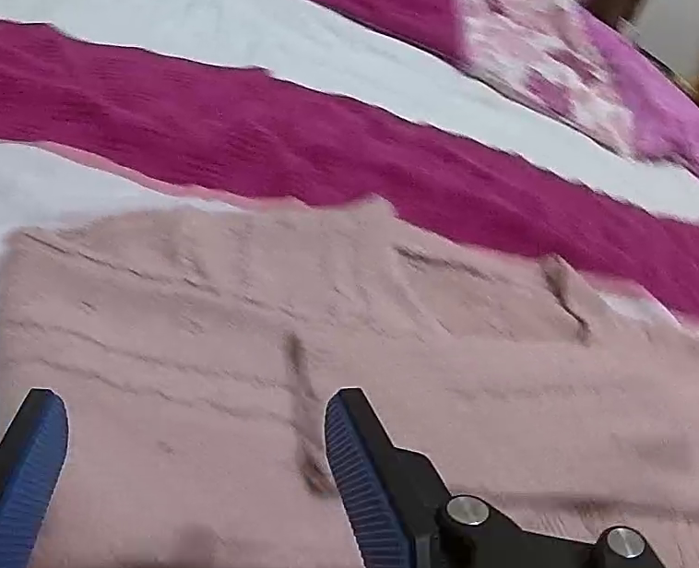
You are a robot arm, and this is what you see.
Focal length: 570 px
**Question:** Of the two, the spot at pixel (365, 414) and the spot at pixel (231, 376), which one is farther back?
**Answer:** spot at pixel (231, 376)

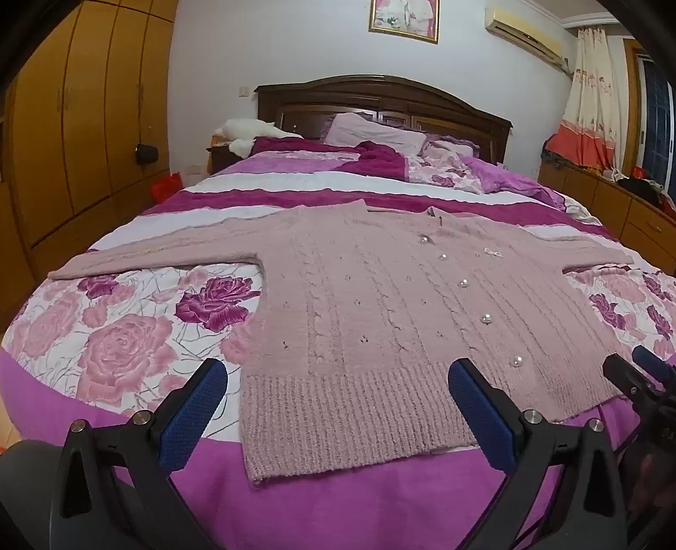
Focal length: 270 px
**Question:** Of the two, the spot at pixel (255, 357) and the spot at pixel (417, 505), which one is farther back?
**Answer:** spot at pixel (255, 357)

